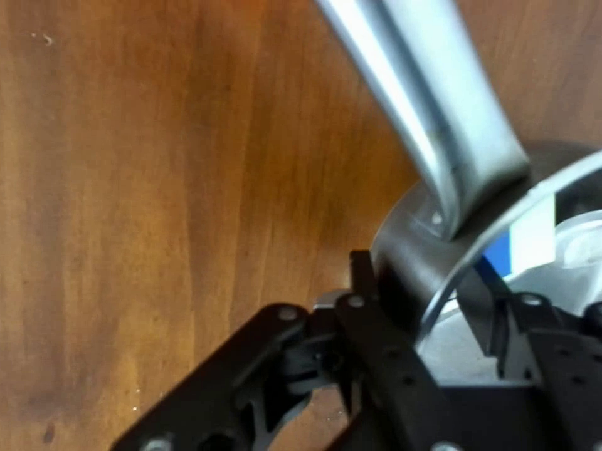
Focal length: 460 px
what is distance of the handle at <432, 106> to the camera 11.5 cm
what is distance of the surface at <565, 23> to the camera 18.6 cm
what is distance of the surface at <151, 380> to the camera 20.2 cm
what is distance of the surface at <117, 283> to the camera 18.6 cm
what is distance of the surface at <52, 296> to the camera 18.3 cm
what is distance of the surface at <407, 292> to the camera 13.6 cm
